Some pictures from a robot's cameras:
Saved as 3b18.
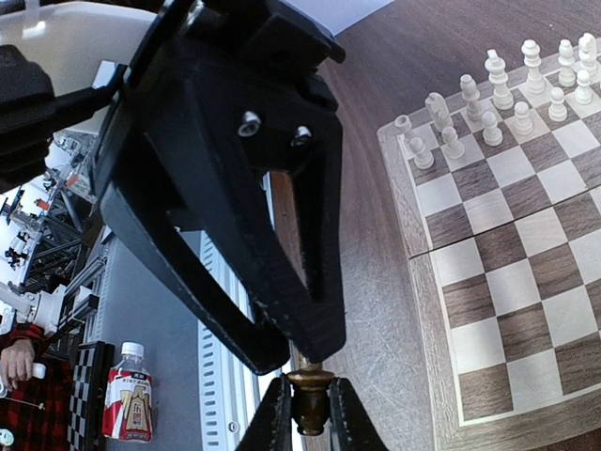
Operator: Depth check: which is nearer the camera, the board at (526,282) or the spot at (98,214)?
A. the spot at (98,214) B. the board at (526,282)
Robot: B. the board at (526,282)
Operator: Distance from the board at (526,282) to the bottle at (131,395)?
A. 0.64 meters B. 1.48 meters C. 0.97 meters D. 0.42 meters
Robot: D. 0.42 meters
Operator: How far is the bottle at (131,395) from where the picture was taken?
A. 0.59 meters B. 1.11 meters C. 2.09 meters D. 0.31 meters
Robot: D. 0.31 meters
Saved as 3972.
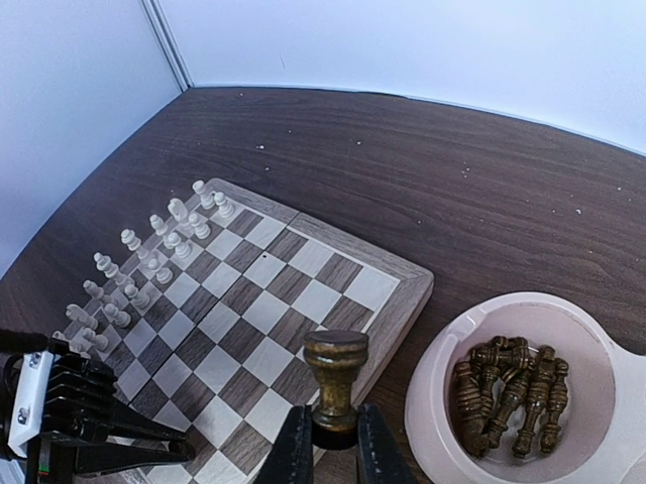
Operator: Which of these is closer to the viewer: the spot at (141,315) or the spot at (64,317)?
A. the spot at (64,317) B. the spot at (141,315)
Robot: B. the spot at (141,315)
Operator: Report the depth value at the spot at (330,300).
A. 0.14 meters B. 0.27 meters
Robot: B. 0.27 meters
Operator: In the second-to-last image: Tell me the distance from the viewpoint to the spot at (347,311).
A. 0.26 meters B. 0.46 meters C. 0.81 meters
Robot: A. 0.26 meters
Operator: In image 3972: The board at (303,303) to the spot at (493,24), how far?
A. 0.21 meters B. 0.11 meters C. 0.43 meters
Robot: C. 0.43 meters
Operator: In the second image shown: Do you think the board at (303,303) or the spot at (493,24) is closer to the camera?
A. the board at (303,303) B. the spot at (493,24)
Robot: A. the board at (303,303)
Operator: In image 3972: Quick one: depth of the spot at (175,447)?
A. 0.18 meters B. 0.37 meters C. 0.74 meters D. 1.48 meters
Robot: A. 0.18 meters
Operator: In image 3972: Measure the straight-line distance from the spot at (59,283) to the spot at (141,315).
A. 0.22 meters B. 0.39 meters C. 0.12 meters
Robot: A. 0.22 meters
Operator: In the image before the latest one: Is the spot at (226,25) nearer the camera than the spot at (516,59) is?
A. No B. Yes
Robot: B. Yes
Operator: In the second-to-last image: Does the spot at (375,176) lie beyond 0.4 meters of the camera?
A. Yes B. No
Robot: B. No
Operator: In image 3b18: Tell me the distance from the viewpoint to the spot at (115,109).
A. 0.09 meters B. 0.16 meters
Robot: A. 0.09 meters
